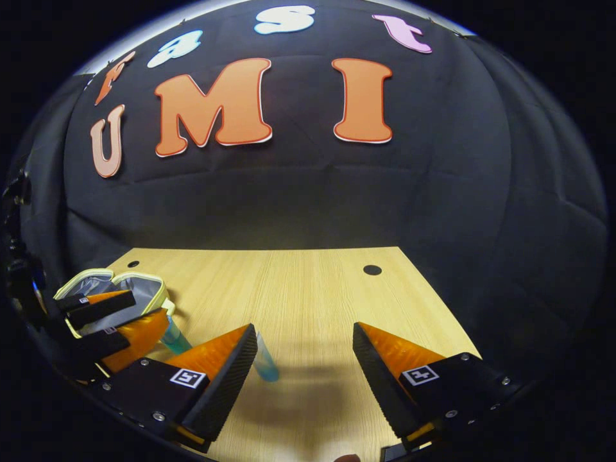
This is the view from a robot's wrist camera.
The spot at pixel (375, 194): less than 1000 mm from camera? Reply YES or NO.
YES.

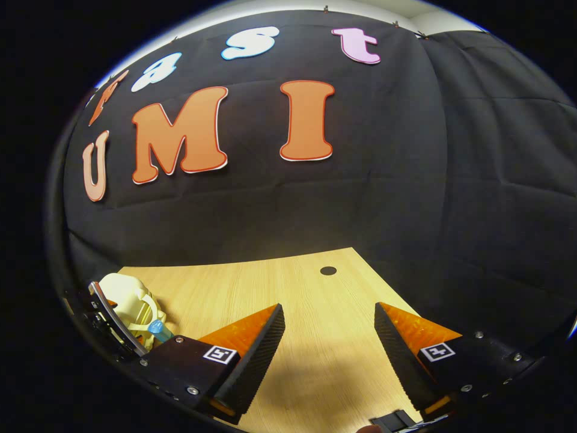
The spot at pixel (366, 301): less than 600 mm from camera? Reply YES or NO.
YES.

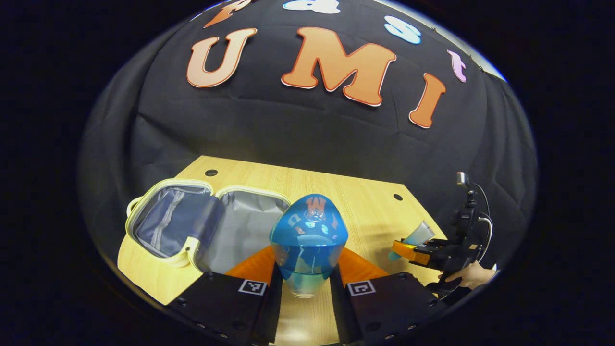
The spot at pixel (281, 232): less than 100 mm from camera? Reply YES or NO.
YES.

